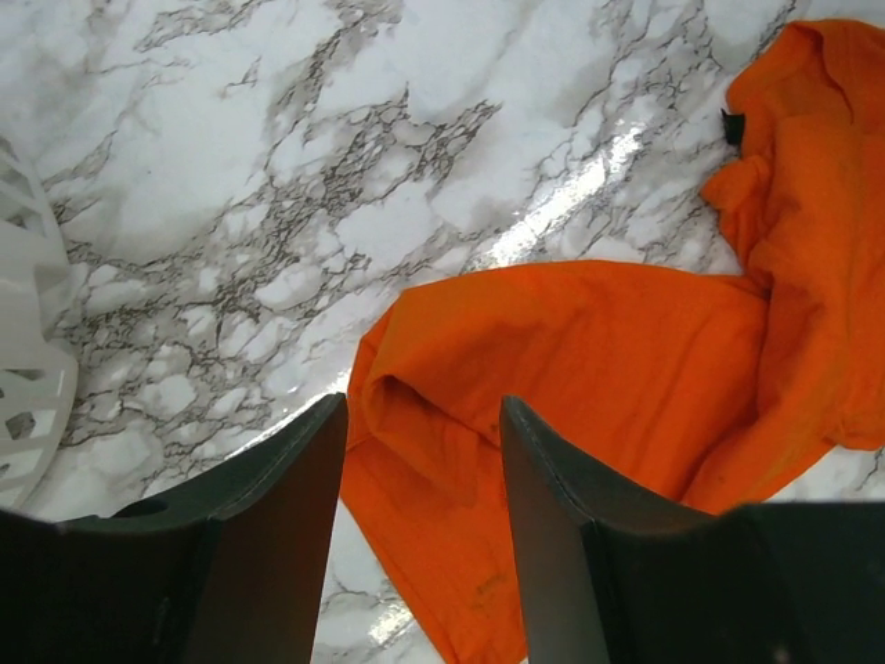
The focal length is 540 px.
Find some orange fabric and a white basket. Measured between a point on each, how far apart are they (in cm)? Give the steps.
Orange fabric: at (708, 386), depth ≈ 31.3 cm
White basket: at (38, 374), depth ≈ 27.4 cm
Offset in the image plane ≈ 36.2 cm
Depth offset = 31.3 − 27.4 = 3.9 cm
Straight-line distance = √(offset in the image plane² + depth offset²) = √(36.2² + 3.9²) = 36.4 cm
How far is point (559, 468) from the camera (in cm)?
9.2
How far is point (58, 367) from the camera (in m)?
0.277
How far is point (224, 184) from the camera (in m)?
0.319
